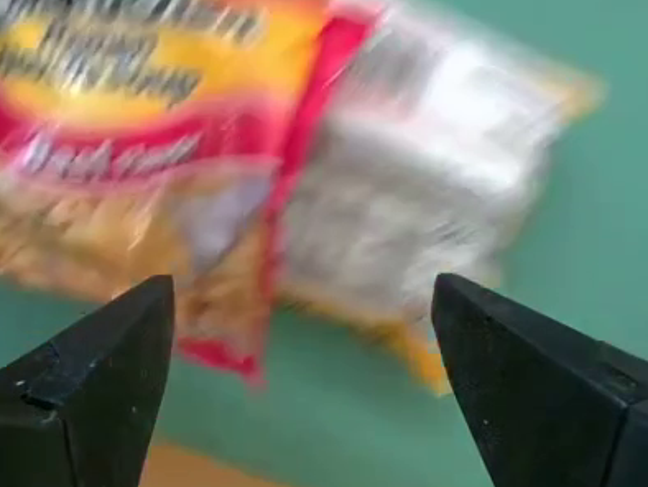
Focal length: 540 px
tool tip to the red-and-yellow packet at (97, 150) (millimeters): 75
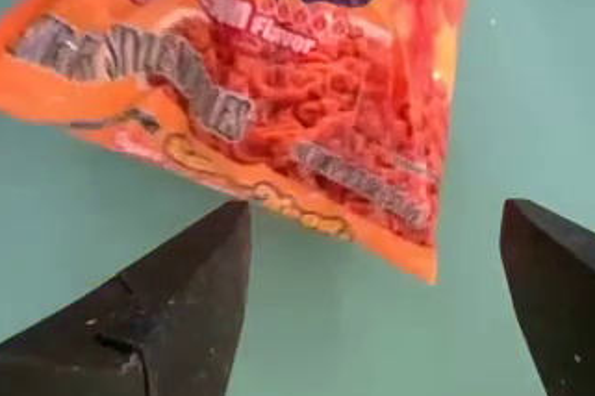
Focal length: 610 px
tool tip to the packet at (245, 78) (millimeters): 42
